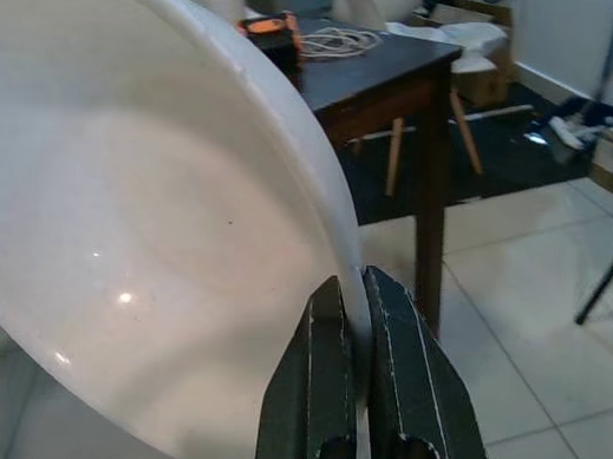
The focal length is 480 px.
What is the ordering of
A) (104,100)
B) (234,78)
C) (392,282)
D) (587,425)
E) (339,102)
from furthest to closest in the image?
(587,425)
(339,102)
(104,100)
(392,282)
(234,78)

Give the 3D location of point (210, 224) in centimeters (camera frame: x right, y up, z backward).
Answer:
(-2.8, 0.1, -14.0)

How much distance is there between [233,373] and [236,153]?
0.066m

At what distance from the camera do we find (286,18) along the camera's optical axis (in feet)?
2.485

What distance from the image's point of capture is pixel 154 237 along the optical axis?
0.154m

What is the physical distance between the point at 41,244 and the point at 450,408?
5.33 inches

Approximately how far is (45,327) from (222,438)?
69 mm

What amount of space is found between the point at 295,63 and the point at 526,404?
771 millimetres

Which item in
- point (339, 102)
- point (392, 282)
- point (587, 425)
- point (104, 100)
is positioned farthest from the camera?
point (587, 425)

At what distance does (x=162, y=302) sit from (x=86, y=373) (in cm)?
3.2

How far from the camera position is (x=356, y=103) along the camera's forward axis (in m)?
0.618

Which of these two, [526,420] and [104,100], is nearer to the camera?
[104,100]

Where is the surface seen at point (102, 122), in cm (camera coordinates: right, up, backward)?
(-5.6, 3.0, -13.3)

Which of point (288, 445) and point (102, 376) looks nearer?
point (288, 445)

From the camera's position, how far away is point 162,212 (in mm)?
147

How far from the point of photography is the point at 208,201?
0.444ft

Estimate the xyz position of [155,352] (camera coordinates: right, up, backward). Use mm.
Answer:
(-48, -39, -154)

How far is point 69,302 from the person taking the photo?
157mm

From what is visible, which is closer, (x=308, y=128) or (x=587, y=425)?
(x=308, y=128)

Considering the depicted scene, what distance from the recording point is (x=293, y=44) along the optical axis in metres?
0.714

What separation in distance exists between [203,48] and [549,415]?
1045mm

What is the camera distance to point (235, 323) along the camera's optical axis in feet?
0.480

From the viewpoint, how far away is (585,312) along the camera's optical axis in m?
1.053
